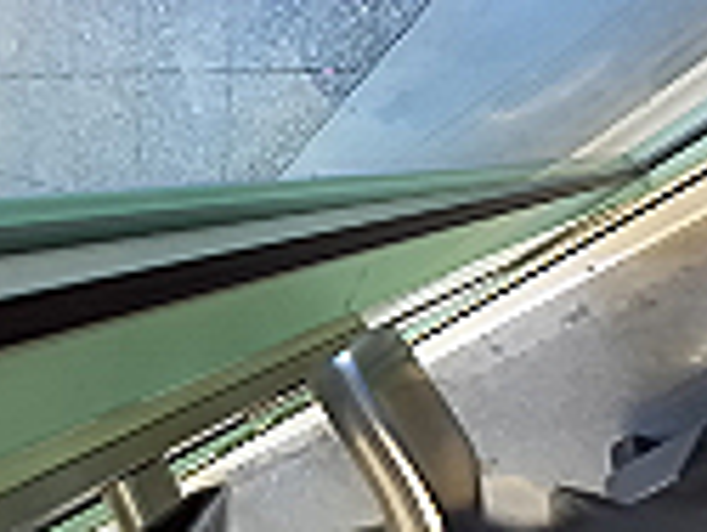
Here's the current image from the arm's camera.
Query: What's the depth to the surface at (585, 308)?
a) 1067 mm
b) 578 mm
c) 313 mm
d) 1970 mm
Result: a
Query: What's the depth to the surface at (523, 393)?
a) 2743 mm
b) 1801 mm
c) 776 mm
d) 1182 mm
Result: d
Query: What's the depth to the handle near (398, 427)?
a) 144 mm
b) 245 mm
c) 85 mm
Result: a
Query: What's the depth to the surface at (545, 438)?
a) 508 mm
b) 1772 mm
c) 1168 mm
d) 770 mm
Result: c
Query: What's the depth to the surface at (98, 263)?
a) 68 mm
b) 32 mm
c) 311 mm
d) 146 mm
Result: d
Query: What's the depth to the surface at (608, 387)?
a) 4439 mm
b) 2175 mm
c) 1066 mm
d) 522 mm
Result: c
